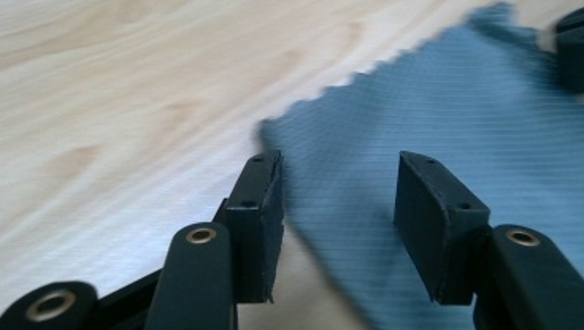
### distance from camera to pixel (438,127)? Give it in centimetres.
Roughly 11.3 centimetres.

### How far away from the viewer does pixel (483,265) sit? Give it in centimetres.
6.5 centimetres.

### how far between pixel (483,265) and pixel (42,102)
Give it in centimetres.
About 15.1 centimetres, straight-line.

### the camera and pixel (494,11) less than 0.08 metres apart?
No.

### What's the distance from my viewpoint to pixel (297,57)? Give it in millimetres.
Pixel (297,57) sits about 142 millimetres away.

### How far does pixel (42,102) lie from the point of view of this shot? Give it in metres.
I'd say 0.130 metres.

